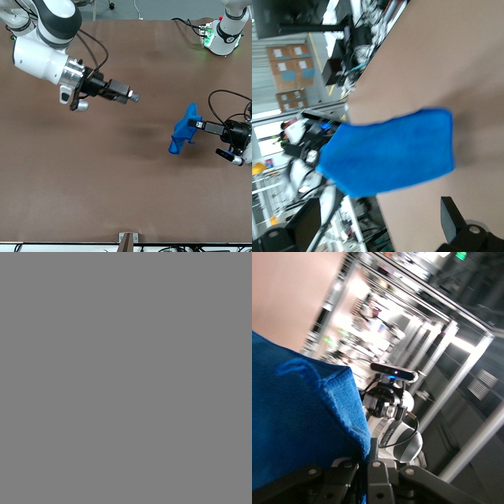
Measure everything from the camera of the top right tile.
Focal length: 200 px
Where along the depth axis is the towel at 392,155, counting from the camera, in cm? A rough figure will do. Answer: 33 cm
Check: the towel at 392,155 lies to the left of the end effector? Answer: no
